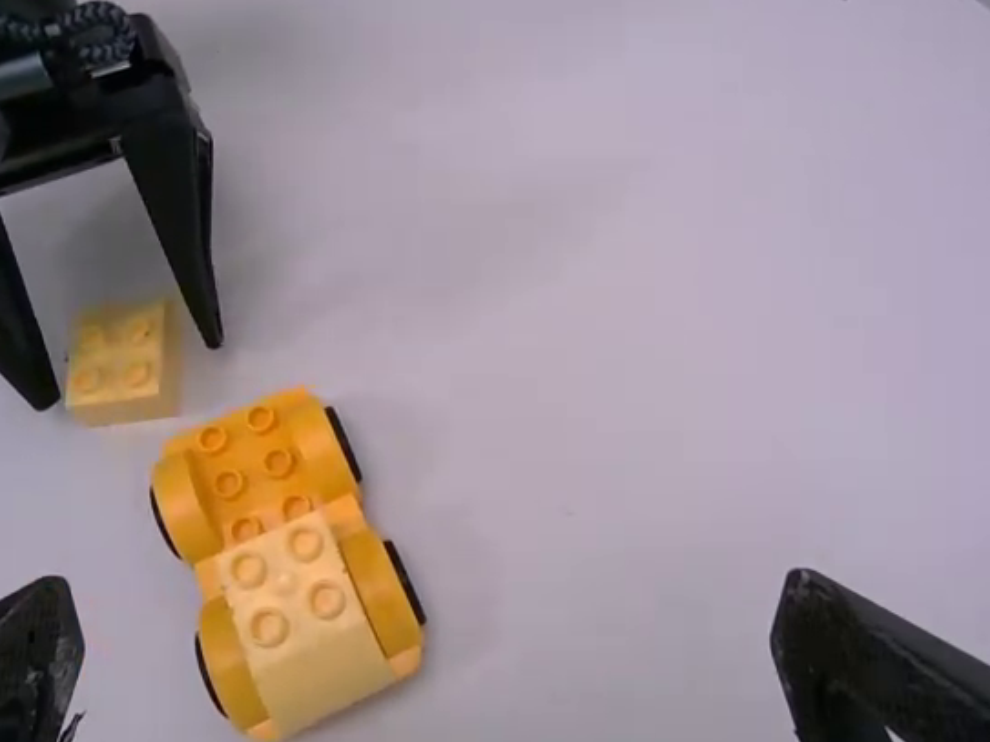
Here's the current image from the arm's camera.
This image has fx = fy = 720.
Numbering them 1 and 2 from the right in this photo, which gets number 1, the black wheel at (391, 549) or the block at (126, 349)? the black wheel
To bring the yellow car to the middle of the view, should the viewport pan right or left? left
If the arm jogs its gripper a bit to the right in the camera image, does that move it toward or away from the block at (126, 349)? away from
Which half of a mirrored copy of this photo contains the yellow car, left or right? right
